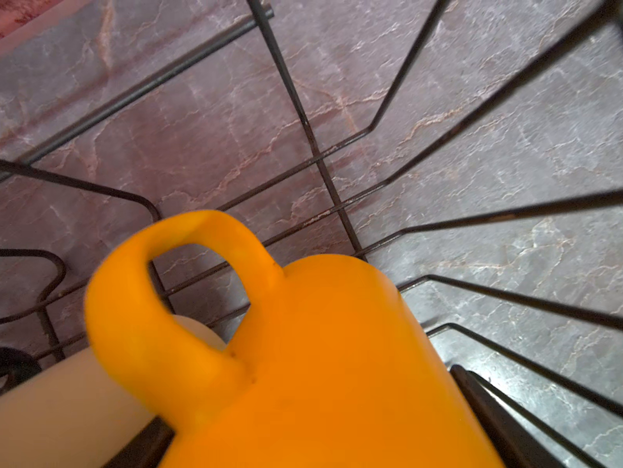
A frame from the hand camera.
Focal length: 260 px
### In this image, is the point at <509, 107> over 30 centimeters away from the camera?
nope

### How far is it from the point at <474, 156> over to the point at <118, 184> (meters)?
0.222 meters

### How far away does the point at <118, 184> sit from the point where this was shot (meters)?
0.180 meters

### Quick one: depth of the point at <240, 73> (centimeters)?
16.3 centimeters

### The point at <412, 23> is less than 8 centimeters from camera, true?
nope

